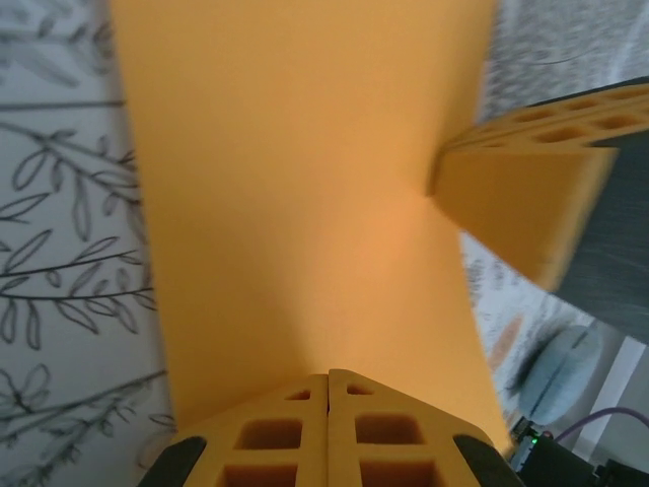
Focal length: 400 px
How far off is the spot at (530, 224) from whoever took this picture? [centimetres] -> That's 9.2 centimetres.
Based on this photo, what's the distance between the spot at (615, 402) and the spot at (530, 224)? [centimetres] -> Approximately 73.9 centimetres.
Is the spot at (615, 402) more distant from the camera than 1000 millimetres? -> no
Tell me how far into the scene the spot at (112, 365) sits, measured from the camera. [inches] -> Looks like 2.5 inches.
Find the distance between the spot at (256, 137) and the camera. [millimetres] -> It's roughly 67 millimetres from the lens.
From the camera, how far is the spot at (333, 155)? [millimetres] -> Depth: 81 millimetres.
